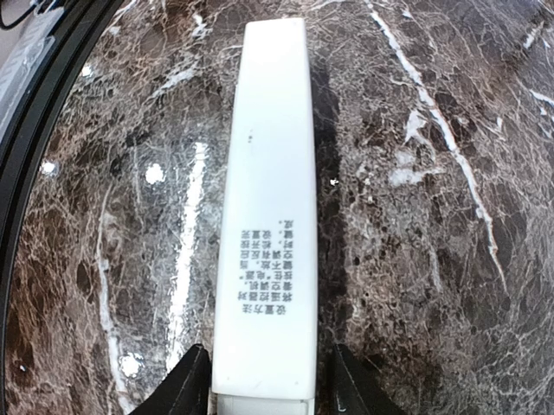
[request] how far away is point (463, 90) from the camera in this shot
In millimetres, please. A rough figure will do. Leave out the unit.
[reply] 130
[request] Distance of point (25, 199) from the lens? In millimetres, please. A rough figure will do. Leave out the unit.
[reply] 131
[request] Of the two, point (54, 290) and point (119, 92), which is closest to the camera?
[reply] point (54, 290)
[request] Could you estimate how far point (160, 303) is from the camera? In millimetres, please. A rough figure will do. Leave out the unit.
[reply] 108
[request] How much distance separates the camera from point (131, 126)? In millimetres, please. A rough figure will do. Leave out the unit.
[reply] 137
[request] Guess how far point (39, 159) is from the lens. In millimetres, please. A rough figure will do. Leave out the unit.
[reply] 139
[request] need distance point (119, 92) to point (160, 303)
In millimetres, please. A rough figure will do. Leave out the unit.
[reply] 119
